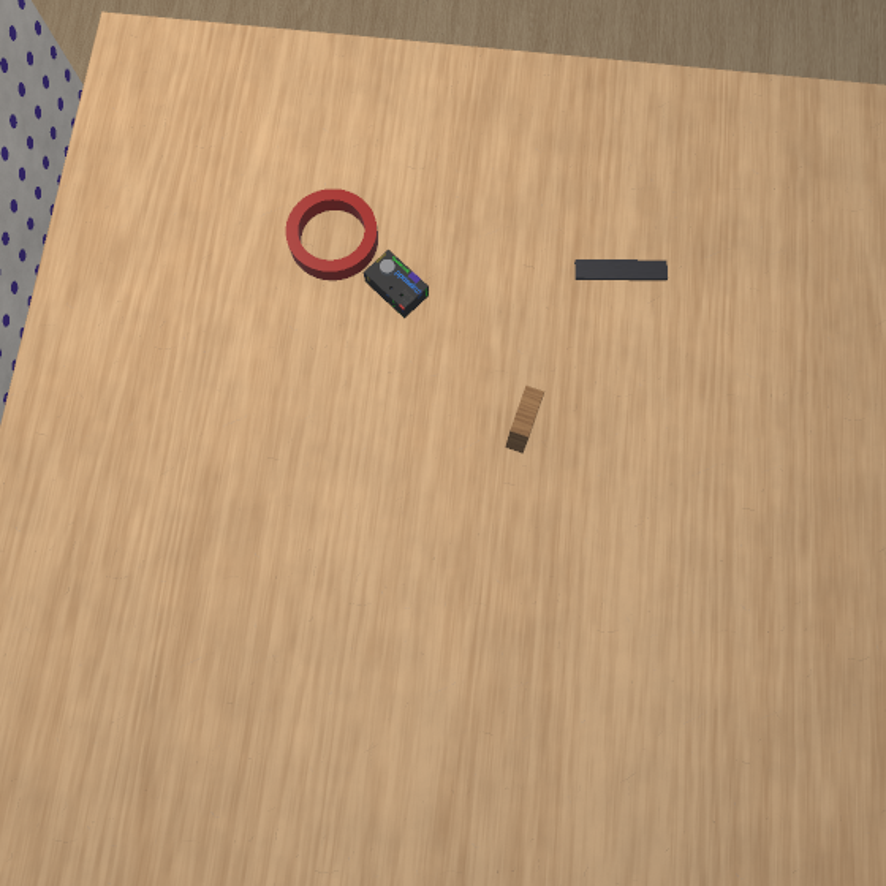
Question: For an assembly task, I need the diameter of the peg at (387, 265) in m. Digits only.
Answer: 0.017

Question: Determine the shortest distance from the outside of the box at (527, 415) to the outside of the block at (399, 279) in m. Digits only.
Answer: 0.164

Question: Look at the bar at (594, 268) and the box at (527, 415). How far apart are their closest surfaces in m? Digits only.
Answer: 0.164

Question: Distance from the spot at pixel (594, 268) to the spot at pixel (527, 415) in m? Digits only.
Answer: 0.223

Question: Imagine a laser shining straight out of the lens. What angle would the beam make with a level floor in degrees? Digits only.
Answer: 75

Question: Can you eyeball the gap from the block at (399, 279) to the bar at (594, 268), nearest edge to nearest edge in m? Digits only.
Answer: 0.169

